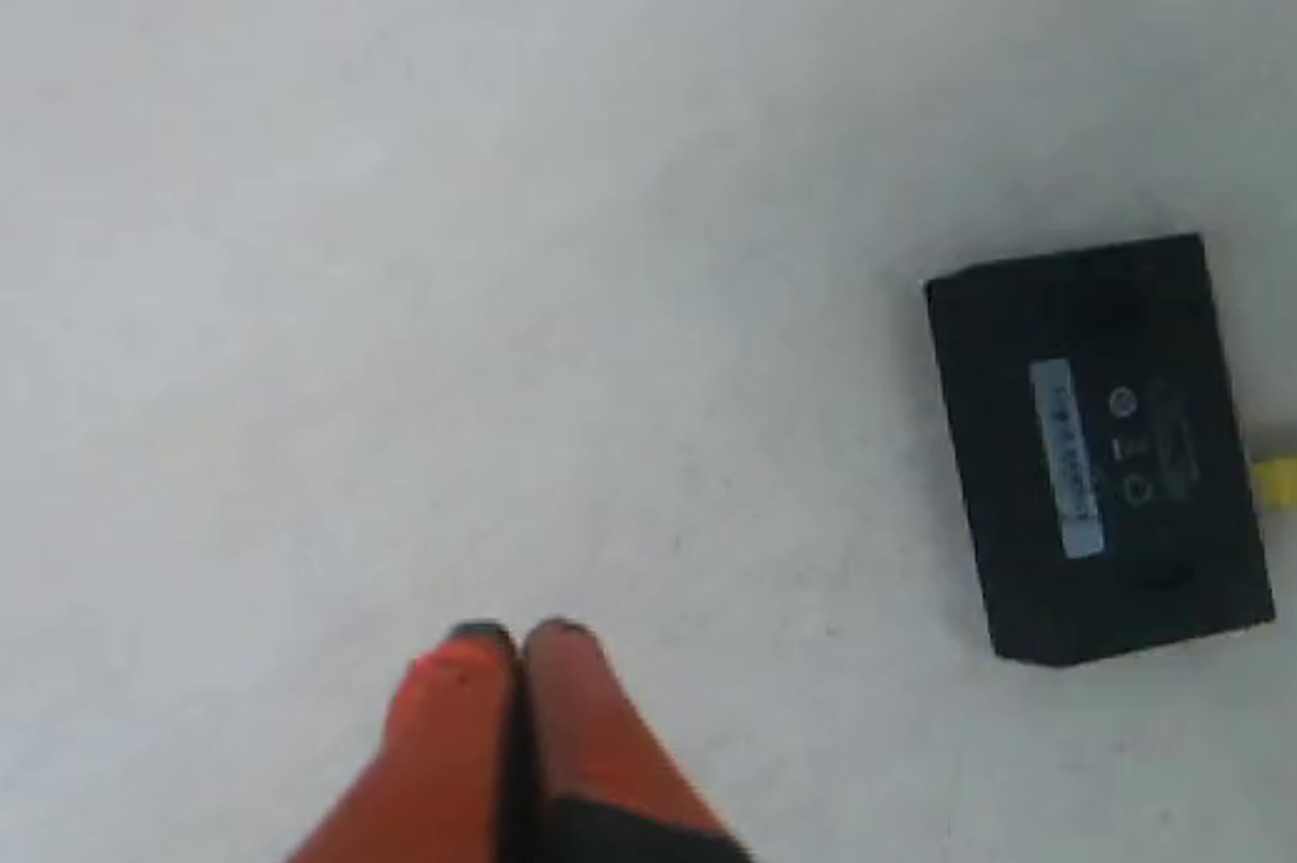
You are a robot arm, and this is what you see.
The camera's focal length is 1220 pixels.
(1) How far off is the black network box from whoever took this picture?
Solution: 248 mm
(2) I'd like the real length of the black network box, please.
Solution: 81 mm
